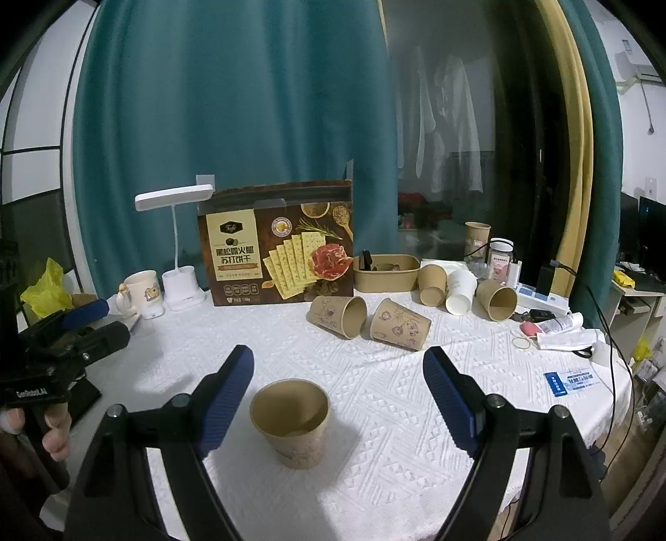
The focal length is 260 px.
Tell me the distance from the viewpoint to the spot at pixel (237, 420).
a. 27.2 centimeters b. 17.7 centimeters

a. 27.2 centimeters

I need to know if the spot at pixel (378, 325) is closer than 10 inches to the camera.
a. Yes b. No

b. No

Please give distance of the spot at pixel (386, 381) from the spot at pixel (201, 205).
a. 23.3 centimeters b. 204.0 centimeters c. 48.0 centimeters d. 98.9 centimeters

c. 48.0 centimeters

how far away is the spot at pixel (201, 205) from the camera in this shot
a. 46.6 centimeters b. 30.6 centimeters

a. 46.6 centimeters

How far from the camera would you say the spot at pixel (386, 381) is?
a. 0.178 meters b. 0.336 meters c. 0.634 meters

b. 0.336 meters

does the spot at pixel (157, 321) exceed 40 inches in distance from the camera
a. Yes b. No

b. No

